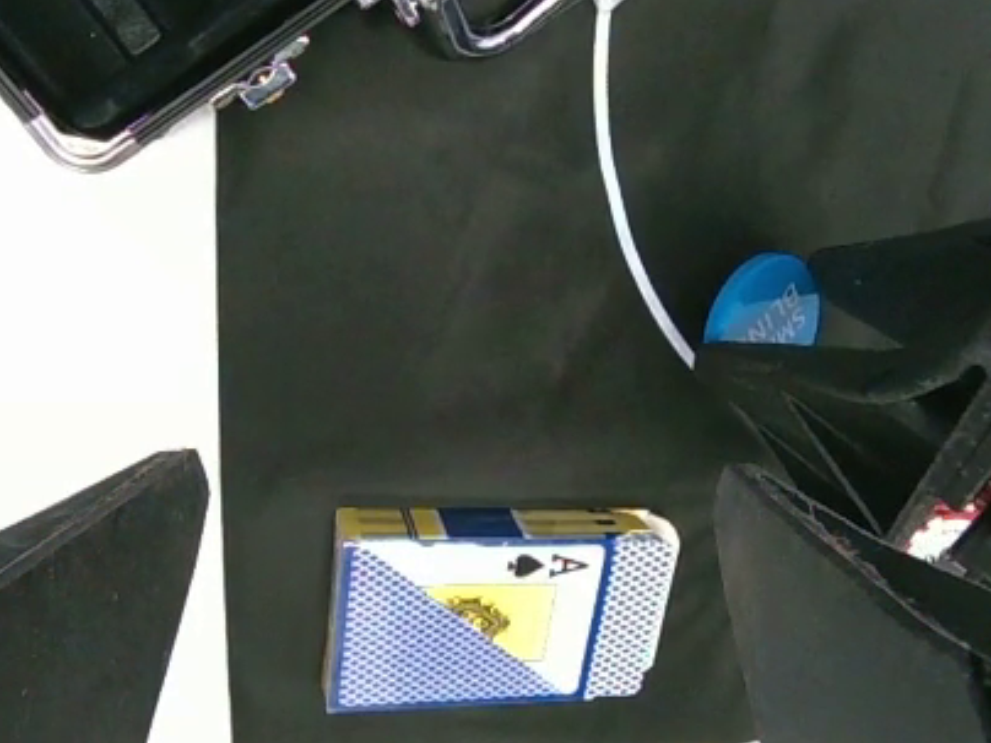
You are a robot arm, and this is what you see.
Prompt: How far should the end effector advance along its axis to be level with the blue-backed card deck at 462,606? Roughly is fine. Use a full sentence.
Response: Depth-wise, along the approach, the blue-backed card deck at 462,606 lies in front of the fingers by 0.06 meters.

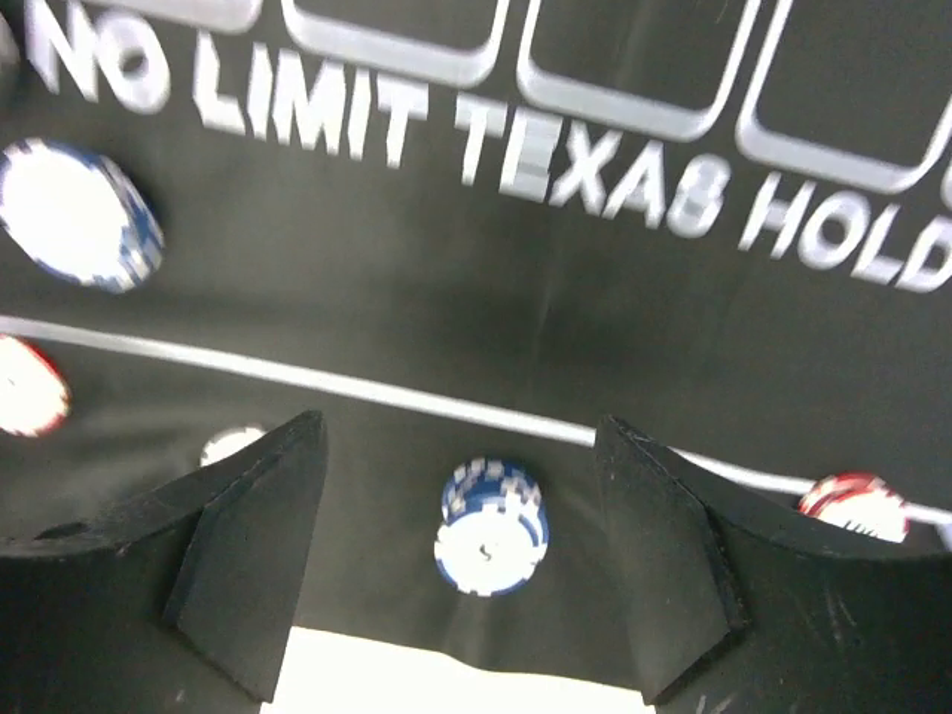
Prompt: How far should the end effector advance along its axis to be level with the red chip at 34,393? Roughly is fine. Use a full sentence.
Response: Depth-wise, along the approach, the red chip at 34,393 lies in front of the fingers by 0.06 meters.

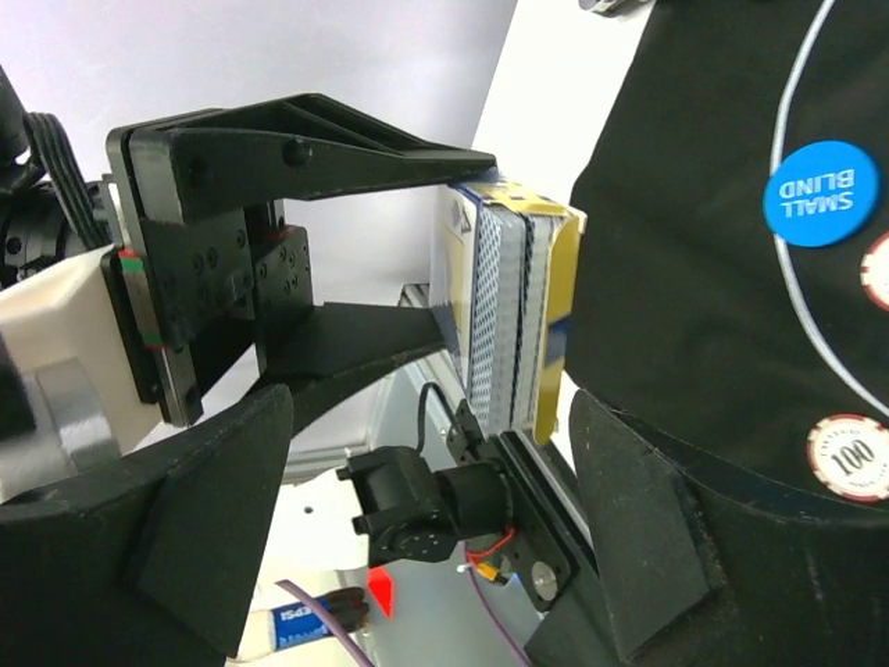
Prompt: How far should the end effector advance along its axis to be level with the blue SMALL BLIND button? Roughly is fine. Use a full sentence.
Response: Depth-wise, along the approach, the blue SMALL BLIND button lies in front of the fingers by 0.13 meters.

